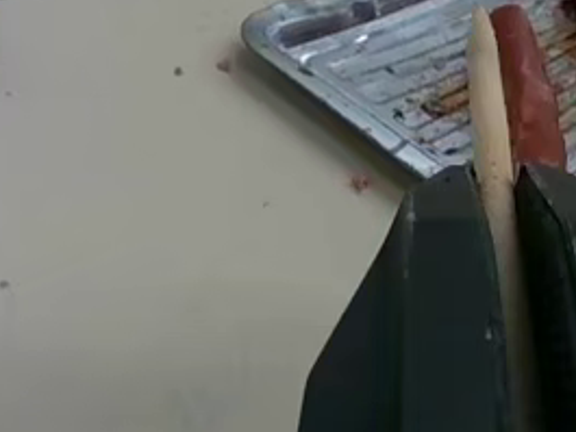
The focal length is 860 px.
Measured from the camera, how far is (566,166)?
0.22 metres

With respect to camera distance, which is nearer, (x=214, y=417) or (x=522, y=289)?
(x=522, y=289)

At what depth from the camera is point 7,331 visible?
0.529ft

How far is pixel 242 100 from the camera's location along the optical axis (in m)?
0.23

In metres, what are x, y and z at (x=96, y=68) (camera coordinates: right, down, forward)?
(-0.047, -0.037, 0.223)

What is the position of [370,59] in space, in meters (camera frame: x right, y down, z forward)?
(0.024, -0.046, 0.249)

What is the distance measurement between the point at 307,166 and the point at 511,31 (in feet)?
0.30

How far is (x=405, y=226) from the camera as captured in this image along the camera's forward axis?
78mm

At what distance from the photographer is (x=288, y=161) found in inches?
8.35

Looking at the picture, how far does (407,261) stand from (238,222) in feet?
0.40

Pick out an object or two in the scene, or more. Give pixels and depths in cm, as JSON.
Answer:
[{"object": "wooden skewer", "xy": [490, 107], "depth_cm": 12.2}]

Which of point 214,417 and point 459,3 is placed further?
point 459,3

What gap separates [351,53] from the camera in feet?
0.82

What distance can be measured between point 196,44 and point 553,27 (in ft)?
0.45

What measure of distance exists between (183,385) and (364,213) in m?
0.07

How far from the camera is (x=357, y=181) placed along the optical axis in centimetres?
21.1

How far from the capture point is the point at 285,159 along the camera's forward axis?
0.698 ft
